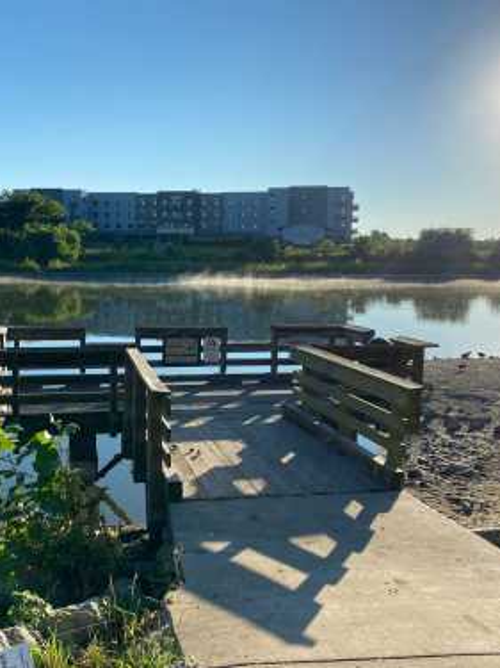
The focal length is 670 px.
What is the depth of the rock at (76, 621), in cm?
384.6
